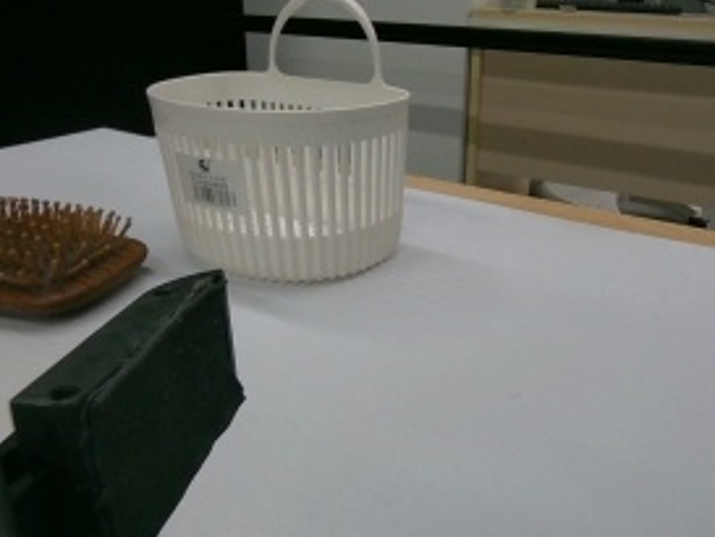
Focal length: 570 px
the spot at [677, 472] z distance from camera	19.5 cm
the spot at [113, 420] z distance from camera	6.7 cm
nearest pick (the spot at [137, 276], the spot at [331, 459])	the spot at [331, 459]
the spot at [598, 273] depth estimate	33.8 cm
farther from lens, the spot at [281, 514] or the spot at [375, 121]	the spot at [375, 121]
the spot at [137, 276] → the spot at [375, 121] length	16.8 cm
